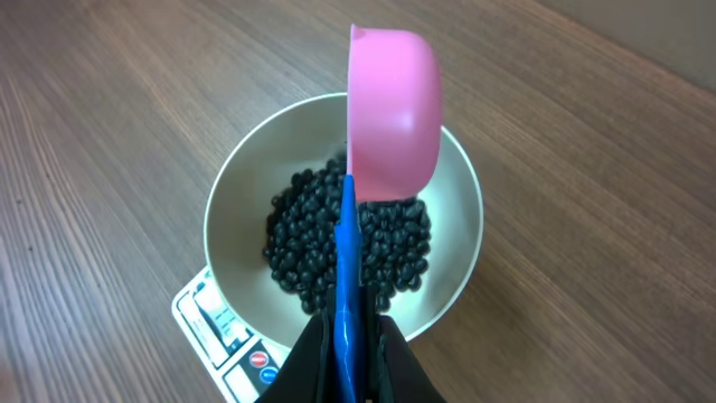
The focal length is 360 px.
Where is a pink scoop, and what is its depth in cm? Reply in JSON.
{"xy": [394, 71], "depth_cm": 13.4}
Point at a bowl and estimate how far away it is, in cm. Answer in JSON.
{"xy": [292, 143], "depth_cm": 26.9}
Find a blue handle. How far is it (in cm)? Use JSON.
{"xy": [349, 326], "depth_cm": 7.9}
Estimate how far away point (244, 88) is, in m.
0.400
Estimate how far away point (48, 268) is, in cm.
35.0
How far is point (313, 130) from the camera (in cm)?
26.8
